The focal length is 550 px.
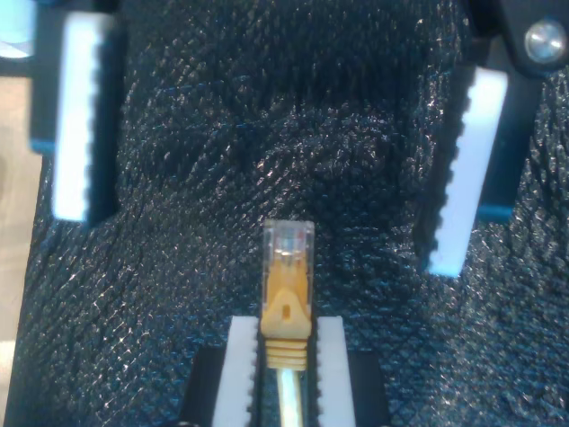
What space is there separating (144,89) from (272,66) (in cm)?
9.7

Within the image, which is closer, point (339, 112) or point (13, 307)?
point (339, 112)

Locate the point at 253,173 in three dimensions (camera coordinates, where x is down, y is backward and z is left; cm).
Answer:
(-2.8, -38.5, 2.2)

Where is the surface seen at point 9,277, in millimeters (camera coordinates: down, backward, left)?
(57, -498, 247)

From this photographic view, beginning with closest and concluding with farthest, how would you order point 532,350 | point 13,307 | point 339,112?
point 532,350 < point 339,112 < point 13,307

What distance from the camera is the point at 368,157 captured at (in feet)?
1.230

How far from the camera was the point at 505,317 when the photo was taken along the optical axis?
1.138 ft

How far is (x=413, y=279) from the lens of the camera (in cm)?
35.9

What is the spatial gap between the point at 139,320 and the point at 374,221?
177 mm

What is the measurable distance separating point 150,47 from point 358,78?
0.157 m

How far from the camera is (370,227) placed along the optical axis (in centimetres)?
36.7

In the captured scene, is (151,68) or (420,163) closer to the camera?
(420,163)

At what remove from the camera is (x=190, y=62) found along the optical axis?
40.5 centimetres

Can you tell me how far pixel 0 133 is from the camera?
526mm

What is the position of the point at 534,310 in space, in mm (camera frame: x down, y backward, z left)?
(61, -344, -157)

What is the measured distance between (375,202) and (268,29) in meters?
0.150

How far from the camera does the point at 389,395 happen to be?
1.153 feet

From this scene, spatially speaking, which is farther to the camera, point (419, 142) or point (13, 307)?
point (13, 307)

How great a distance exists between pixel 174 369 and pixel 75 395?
76 millimetres

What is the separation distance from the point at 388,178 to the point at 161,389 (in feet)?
0.692

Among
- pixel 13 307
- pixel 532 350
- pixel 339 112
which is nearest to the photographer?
pixel 532 350

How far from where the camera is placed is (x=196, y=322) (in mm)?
379

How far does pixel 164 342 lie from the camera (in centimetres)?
38.1
